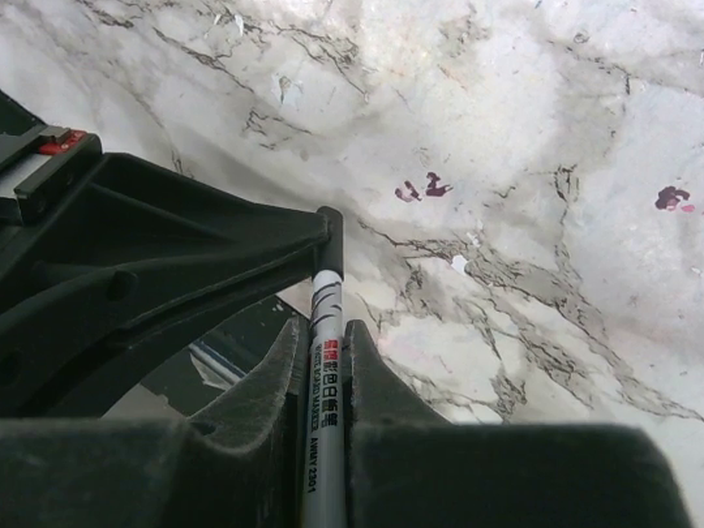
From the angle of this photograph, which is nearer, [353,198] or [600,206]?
[600,206]

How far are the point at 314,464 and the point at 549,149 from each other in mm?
133

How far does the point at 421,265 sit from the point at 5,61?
0.215 m

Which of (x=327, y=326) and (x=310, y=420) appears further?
(x=327, y=326)

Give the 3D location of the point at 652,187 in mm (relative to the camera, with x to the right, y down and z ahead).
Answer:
(100, -25, 167)

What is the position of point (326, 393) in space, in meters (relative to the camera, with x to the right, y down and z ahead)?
(-0.005, 0.028, 0.111)

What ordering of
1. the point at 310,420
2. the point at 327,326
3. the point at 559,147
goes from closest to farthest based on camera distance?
the point at 310,420 < the point at 327,326 < the point at 559,147

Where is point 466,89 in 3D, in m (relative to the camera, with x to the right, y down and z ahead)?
(0.039, -0.059, 0.173)

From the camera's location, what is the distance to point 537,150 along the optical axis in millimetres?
175

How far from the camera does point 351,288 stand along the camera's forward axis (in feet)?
0.755

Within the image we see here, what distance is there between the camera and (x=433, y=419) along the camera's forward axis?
0.081 metres

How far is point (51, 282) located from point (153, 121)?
0.397 ft

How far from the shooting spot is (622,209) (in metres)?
0.174

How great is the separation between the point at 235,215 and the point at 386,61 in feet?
0.248

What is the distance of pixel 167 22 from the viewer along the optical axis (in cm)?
20.0

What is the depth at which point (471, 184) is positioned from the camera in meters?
0.188

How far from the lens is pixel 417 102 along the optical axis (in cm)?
18.1

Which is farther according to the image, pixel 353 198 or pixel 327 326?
pixel 353 198

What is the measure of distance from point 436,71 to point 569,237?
0.076 meters

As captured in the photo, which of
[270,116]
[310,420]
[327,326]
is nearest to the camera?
[310,420]

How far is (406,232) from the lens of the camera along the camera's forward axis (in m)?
0.207

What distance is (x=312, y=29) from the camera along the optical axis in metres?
0.182
